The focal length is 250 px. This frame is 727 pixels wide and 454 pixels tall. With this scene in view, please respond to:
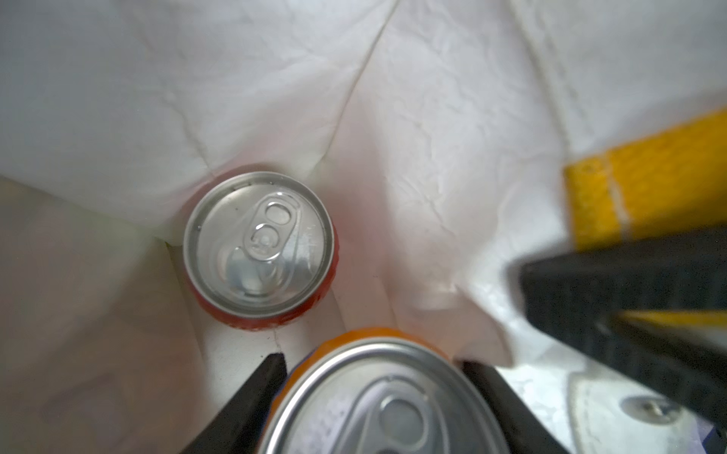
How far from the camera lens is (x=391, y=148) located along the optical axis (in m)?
0.085

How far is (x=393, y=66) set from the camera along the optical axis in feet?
0.242

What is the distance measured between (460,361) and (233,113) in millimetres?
112

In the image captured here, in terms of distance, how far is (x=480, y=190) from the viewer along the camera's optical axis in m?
0.065

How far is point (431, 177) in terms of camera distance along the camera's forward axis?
7.6cm

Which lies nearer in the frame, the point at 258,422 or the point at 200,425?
the point at 258,422

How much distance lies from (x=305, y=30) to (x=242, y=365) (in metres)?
0.196

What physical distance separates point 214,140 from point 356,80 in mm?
57

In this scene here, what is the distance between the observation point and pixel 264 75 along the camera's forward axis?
80 millimetres

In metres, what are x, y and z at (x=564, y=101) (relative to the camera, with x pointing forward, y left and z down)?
(0.047, -0.037, -0.021)

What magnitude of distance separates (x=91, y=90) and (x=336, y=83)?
67 millimetres

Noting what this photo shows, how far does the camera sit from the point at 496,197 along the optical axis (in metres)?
0.061

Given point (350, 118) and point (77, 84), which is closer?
point (77, 84)

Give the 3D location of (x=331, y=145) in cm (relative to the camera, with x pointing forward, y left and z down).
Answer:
(13.3, 1.9, -3.8)

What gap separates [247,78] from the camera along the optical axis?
0.078 m

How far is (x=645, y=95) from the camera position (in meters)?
0.042

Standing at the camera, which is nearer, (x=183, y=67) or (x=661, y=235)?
(x=661, y=235)
